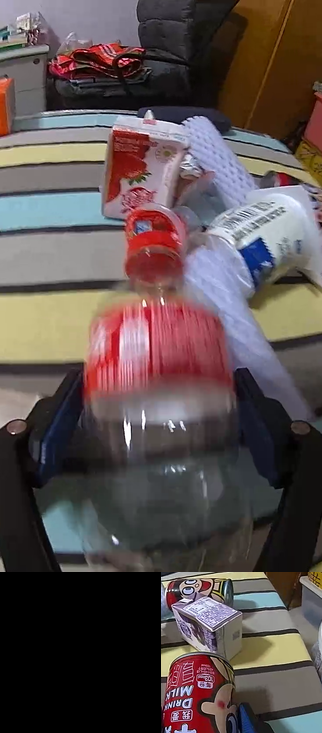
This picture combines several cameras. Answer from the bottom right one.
> Estimate how far from the lens the purple carton at (211, 623) is.
15.1 centimeters
> Give me the range from the camera to the red milk can at (199, 711).
8.8 centimeters
> Camera distance of the striped bed cover at (275, 655)?
19.5 centimeters
> Using depth, how far is the striped bed cover at (275, 655) from the point at (245, 621)?
6.7 centimeters
> What's the depth of the point at (319, 683) in this frame?
17.1 centimeters
